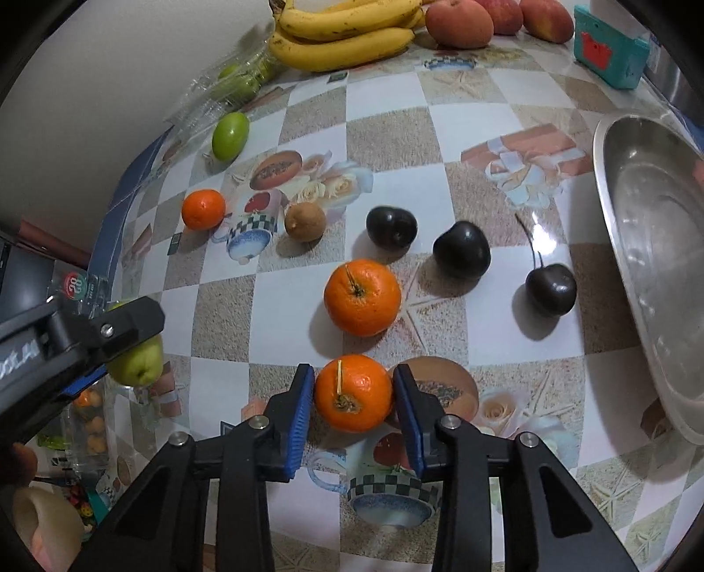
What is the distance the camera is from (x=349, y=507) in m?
0.122

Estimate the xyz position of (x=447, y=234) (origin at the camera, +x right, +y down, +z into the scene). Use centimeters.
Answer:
(4.6, -3.2, 11.8)

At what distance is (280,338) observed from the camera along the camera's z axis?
0.533 ft

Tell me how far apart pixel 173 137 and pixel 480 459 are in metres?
0.580

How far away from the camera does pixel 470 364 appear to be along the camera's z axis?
0.121m

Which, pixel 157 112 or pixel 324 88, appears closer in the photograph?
pixel 324 88

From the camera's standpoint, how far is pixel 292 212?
6.04 inches

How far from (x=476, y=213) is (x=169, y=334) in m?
0.262

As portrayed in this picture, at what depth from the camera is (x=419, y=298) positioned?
13.8cm

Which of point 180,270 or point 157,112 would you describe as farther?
point 157,112

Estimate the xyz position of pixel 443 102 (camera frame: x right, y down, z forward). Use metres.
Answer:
(0.072, -0.155, 0.157)

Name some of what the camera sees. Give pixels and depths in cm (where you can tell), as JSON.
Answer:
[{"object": "steel bowl", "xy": [651, 247]}, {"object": "brown kiwi-like fruit", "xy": [305, 221], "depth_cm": 15.1}]

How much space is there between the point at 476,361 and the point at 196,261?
23.1 cm

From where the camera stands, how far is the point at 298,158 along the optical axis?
0.639 ft

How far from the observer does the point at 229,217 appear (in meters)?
0.210

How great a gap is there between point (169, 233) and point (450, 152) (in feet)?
0.941

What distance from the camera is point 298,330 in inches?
6.26
